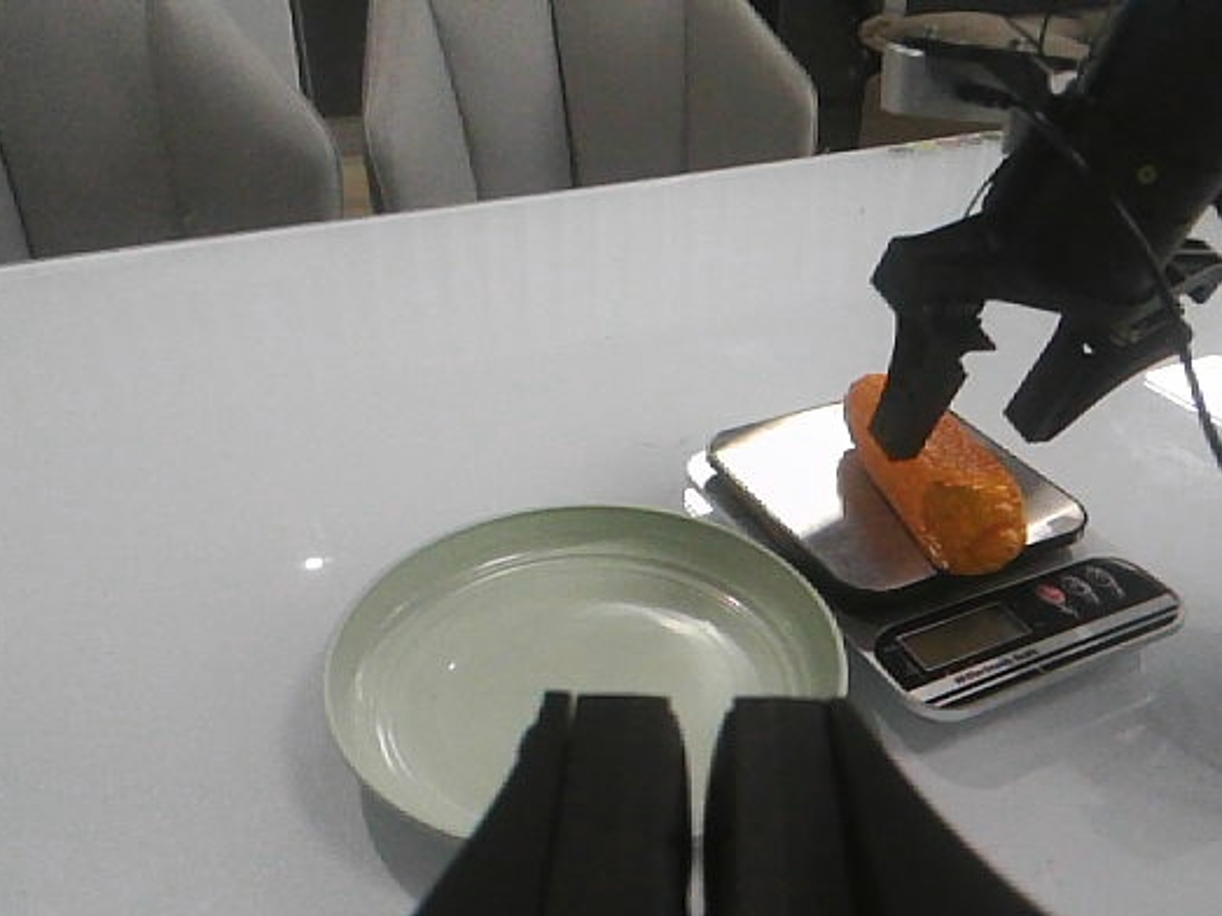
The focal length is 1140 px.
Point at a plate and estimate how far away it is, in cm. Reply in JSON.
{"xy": [571, 597], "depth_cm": 50.1}
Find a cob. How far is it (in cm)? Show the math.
Position in the image: (956, 491)
Edge pixels: (890, 502), (977, 439)
Size in pixels = √((977 - 890)² + (502 - 439)²) = 107 px
Actual size ≈ 4.6 cm
Distance = focal length · actual size / size in pixels = 1140 · 4.6 / 107 = 49.0 cm
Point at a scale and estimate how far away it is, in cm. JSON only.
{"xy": [961, 643], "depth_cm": 46.4}
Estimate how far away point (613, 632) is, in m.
0.486
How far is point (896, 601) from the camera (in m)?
0.474
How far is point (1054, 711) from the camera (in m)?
0.469
